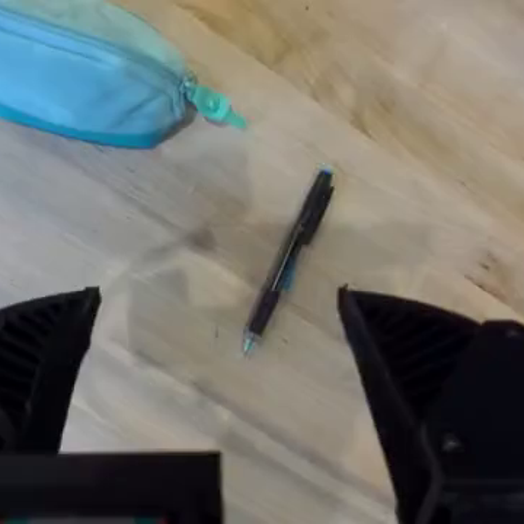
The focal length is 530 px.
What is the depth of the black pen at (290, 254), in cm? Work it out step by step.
True span: about 14.5 cm
Endpoints: (244, 352), (330, 172)
Span in pixels = sqrt((330 - 244)^2 + (352 - 172)^2) = 199 px
Distance from the camera = focal length * true span / span in pixels = 530 * 14.5 / 199 = 38.6 cm
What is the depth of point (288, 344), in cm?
39.7
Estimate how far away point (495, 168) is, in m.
0.394
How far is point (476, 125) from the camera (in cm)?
39.1
